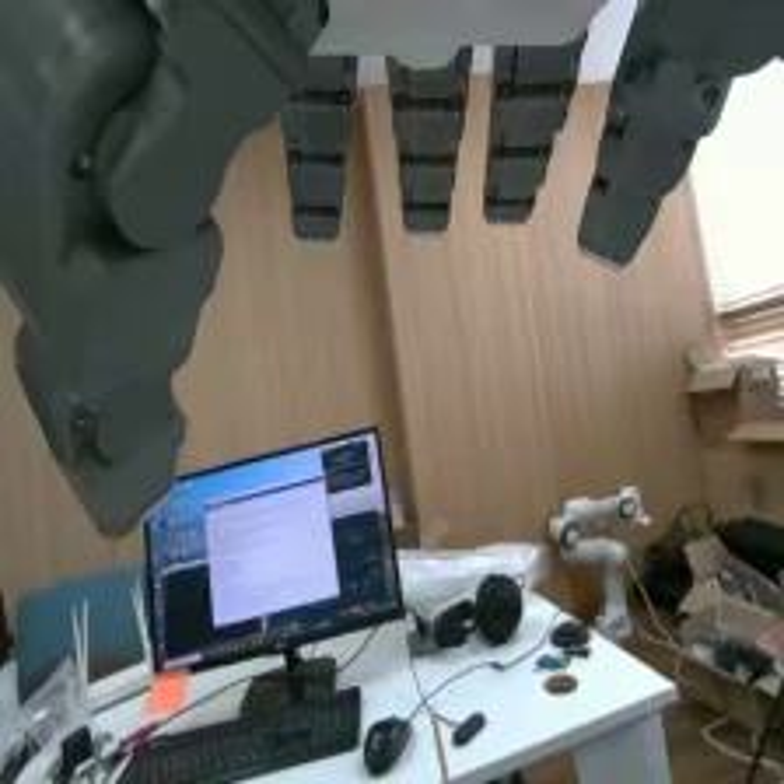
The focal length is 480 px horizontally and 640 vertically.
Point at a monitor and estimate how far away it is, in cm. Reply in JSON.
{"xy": [288, 551], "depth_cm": 104.8}
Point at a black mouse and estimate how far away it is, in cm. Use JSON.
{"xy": [386, 740], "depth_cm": 75.4}
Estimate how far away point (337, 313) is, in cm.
273.8
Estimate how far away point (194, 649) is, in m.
1.011
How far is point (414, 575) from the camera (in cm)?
111.2
